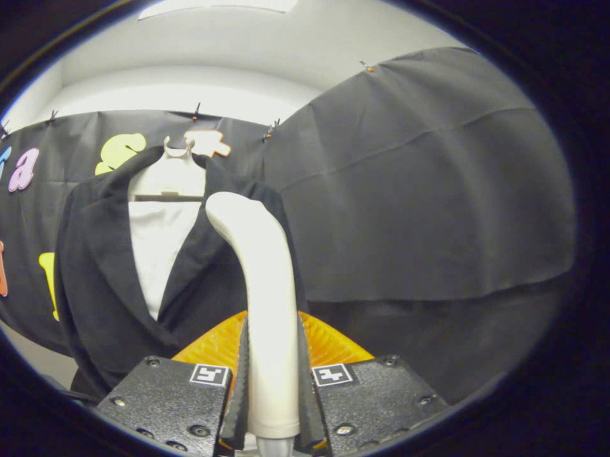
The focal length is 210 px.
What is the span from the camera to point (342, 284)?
0.487m

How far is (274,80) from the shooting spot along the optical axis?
148.9 centimetres

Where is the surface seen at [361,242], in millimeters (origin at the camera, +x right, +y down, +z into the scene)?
(131, 37, 460)

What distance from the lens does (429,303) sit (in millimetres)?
325

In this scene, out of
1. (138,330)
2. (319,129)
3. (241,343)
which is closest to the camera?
(241,343)

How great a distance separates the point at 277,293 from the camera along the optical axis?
0.116 metres

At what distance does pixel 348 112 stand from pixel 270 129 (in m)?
0.481

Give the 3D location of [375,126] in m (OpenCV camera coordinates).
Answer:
(0.181, -0.282, 0.419)

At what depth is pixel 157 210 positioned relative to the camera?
247 mm

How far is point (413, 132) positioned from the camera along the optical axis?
34.4cm

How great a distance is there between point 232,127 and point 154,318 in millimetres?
890

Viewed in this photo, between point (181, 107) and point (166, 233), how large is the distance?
826mm

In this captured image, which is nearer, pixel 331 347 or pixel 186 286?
pixel 331 347

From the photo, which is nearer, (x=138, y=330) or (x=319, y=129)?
(x=138, y=330)

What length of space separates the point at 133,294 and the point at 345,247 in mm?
446

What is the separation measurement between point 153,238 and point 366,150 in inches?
19.06

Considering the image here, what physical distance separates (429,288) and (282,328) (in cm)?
35.1

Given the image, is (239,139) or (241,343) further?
(239,139)

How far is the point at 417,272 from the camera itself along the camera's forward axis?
354 mm

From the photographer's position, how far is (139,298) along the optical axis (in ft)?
0.595

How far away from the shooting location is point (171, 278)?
22.3 cm

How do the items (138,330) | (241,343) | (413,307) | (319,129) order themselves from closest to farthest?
(241,343) < (138,330) < (413,307) < (319,129)

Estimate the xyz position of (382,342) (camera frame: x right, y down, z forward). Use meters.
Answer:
(0.195, 0.304, 0.386)
